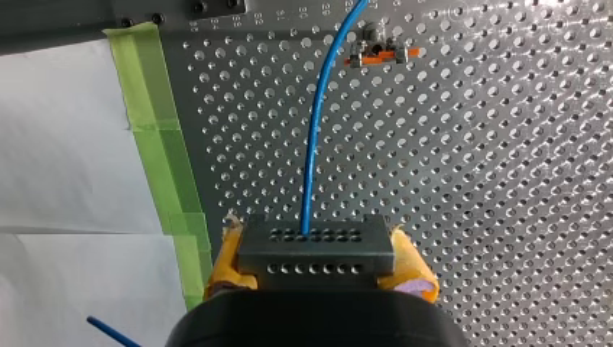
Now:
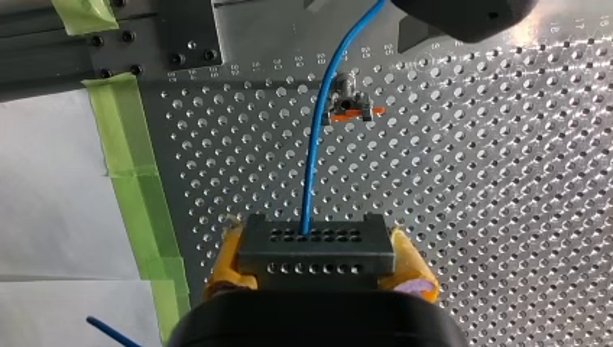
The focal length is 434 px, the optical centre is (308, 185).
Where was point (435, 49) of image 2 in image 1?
out of view
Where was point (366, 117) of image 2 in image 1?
[400, 60]
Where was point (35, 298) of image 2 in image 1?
[60, 251]
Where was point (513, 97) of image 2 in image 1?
[552, 50]
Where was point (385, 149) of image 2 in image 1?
[413, 105]
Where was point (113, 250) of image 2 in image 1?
[136, 205]
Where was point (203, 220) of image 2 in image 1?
[224, 177]
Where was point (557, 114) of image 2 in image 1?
[598, 70]
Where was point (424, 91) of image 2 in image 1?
[457, 43]
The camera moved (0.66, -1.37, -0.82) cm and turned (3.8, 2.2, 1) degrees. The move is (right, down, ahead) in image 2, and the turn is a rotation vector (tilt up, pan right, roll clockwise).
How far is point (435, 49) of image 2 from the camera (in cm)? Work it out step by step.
Same point in image 1: out of view, so can't triangulate
Estimated depth ≈ 38.3 cm
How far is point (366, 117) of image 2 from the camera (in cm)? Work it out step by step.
Same point in image 1: (400, 60)
Lens distortion: small
Corrected for the turn = (400, 60) rotated by (-3.8, -2.2, -1) degrees = (379, 90)
Disparity in y = 90 − 117 = -27 px
Pixels from centre = 90 − 185 = -95 px
Depth = (focal length × move down − pixels from centre × move ahead) / disparity = (434 × (-1.37) − (-95) × (-0.82)) / (-27) = (-594.58 − 77.9) / (-27) = -672.48 / (-27) = 24.9 cm
